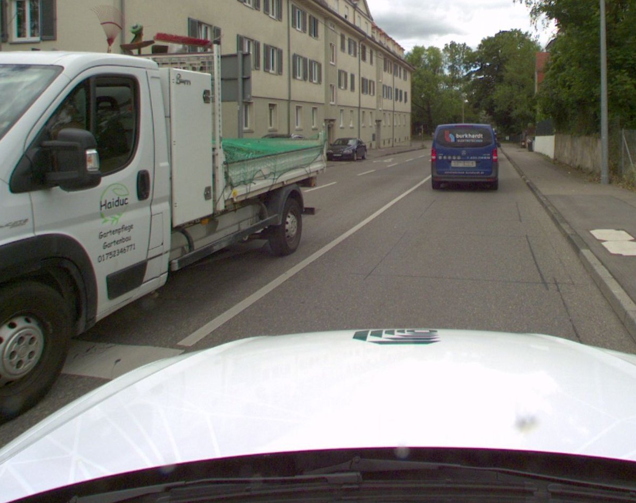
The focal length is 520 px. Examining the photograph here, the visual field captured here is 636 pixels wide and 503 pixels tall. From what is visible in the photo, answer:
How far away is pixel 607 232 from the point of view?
274 inches

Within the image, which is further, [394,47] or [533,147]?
[394,47]

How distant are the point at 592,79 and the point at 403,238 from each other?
11.5 m

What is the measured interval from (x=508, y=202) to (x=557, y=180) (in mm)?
5477

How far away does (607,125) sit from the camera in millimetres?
13684

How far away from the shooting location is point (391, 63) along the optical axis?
56562 millimetres

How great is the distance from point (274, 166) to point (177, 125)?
1.94 metres

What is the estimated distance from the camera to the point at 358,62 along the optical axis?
42284 mm

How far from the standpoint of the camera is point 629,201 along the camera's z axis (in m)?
9.81

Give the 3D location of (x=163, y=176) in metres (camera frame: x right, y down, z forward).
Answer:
(-1.20, -0.60, 4.29)

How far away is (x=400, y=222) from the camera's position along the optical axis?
917cm

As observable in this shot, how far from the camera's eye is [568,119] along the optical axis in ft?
67.9

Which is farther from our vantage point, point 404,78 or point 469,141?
point 404,78

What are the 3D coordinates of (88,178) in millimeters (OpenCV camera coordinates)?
(-1385, -456, 3372)

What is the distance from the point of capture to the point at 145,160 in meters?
4.06

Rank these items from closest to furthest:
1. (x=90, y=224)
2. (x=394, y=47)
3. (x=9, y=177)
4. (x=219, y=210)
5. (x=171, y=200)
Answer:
(x=9, y=177) < (x=90, y=224) < (x=171, y=200) < (x=219, y=210) < (x=394, y=47)

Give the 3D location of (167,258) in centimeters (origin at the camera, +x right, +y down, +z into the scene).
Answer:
(-119, 3, 454)

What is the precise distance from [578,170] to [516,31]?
1802 inches

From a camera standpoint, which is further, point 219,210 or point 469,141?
point 469,141

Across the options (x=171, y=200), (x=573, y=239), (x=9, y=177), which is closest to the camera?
(x=9, y=177)

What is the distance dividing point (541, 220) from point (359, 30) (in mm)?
34582

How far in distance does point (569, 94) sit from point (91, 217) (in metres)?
19.6

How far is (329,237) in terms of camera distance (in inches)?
308
